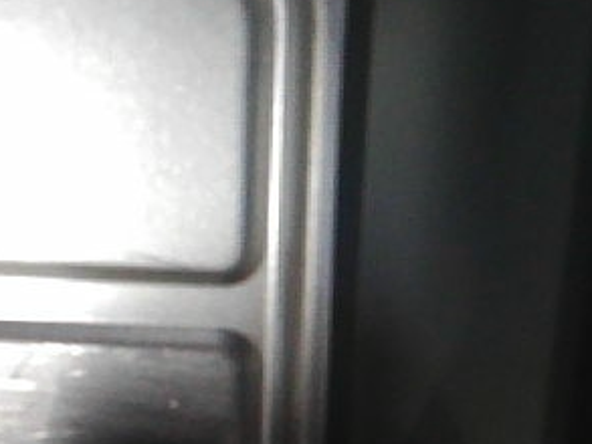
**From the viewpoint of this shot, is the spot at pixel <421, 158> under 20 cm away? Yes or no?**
yes

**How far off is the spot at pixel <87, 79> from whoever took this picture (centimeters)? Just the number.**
9.7

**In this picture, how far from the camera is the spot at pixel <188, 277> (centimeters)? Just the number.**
10.3

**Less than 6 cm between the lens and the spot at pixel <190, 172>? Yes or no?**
no

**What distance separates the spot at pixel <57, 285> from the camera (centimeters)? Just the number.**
10.3

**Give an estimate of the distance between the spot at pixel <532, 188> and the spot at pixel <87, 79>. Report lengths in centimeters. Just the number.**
4.6

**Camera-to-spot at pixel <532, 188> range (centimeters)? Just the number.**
10.4

